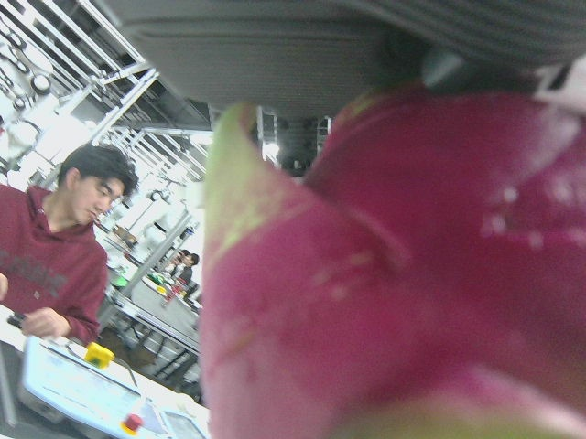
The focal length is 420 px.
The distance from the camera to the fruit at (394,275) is 2.9 in.
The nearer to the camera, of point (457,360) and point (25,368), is point (457,360).
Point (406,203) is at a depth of 3.1 in.
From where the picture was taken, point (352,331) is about 2.7 in away.
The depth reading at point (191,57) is 3.3 in.
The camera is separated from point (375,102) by 3.6 in.
